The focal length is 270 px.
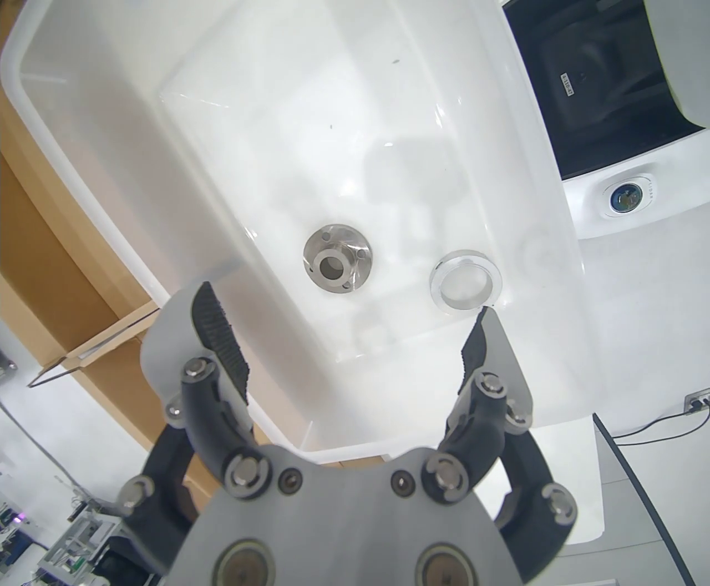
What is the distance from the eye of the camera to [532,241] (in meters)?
0.18

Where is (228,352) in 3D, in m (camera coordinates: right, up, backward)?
(-0.044, -0.021, -0.097)

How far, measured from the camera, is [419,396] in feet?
0.86

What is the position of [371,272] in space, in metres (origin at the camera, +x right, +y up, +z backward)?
(0.021, 0.020, -0.219)

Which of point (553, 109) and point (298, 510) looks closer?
point (298, 510)

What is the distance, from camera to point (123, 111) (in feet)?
0.57

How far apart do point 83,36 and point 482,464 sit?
327 millimetres

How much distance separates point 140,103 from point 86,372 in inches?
10.96

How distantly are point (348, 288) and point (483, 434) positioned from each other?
156mm

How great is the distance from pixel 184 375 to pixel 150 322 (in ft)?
0.57

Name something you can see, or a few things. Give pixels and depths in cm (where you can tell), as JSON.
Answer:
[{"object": "clear plastic bin", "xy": [82, 154]}, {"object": "bright metal ring", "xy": [465, 282]}, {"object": "metal flange", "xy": [338, 266], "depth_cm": 20.2}]

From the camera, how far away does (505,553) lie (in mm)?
46

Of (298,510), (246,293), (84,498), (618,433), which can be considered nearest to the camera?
(298,510)

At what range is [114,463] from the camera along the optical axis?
7.231 ft

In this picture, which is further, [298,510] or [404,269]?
[404,269]

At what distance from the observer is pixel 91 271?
0.943 feet

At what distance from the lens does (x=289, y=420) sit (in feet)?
0.67

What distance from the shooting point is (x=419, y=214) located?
0.19 m
